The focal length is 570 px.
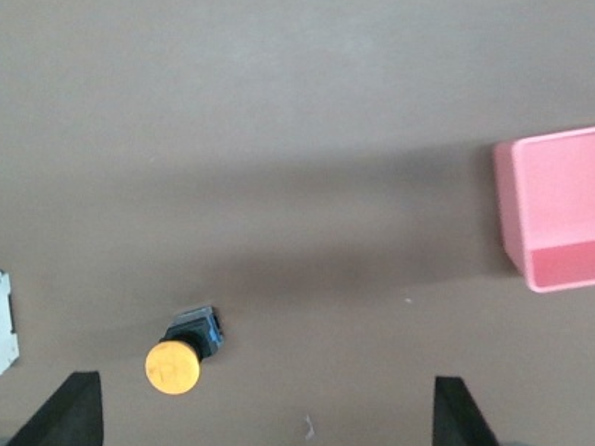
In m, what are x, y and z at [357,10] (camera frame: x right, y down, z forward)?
(0.046, -0.163, 0.424)

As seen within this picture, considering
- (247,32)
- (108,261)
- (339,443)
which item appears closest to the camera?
(247,32)

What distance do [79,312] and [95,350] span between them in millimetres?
36

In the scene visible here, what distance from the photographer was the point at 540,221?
0.454m

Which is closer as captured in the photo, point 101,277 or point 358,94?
point 358,94

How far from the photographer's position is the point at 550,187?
1.468 ft

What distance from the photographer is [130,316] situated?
48.3 centimetres

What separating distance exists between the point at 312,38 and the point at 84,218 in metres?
0.234

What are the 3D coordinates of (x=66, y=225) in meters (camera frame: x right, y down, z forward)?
(-0.189, 0.002, 0.467)

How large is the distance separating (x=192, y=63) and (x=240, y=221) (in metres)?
0.131

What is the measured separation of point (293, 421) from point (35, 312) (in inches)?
9.34

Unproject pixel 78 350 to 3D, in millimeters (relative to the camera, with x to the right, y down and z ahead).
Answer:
(-186, 107, 491)

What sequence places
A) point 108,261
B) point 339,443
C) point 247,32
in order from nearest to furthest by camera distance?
point 247,32 < point 108,261 < point 339,443

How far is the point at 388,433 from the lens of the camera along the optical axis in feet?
1.640

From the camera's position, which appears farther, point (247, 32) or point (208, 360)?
point (208, 360)

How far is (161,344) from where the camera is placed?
1.330 feet

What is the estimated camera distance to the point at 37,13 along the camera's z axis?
0.431 meters

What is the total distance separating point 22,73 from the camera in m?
0.442

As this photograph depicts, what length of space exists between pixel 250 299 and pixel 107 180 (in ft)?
0.497

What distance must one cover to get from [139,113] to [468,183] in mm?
268

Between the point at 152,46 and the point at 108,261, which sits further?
the point at 108,261

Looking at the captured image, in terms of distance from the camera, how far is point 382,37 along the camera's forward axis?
0.428 meters

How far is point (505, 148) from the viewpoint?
41.1cm
